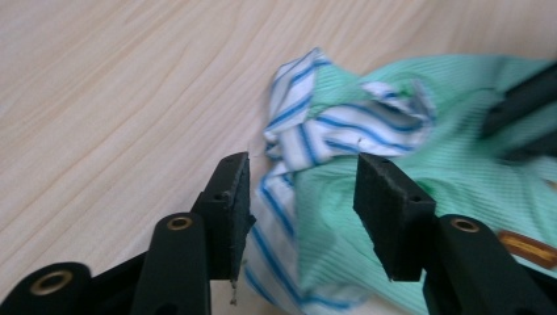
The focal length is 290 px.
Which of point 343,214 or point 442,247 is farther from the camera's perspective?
point 343,214

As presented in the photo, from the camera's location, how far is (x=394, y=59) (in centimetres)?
19.2

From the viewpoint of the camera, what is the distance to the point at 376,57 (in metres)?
0.193

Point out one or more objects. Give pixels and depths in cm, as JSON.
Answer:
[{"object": "blue-and-white striped cloth", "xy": [342, 131], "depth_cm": 14.4}]

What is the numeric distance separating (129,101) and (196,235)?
0.138 meters

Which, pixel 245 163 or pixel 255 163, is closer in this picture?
pixel 245 163

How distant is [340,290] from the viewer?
0.357 ft

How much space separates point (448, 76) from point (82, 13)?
252 mm

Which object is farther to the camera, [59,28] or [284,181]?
[59,28]

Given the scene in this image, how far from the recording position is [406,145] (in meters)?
0.148

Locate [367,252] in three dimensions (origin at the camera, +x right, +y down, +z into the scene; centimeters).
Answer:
(3.6, 3.9, 11.6)

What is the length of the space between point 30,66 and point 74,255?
0.126m

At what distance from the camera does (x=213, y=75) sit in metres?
0.181

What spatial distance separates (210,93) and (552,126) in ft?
0.574

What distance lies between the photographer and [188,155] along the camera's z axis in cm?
15.9

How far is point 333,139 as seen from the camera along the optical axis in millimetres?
132

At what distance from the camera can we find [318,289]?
0.115 meters

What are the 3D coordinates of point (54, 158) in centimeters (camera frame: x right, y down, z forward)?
(-12.3, 0.0, 15.5)
